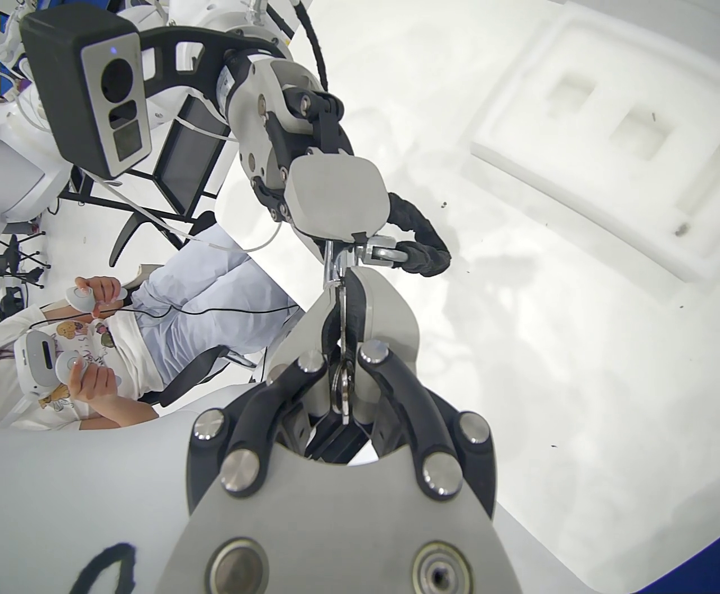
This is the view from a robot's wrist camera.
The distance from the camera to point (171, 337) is 712 millimetres.
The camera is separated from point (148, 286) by 780 millimetres.
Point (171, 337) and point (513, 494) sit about 812 millimetres from each other.
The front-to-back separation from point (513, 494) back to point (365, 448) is 375 millimetres.
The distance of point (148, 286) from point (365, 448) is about 782 millimetres.
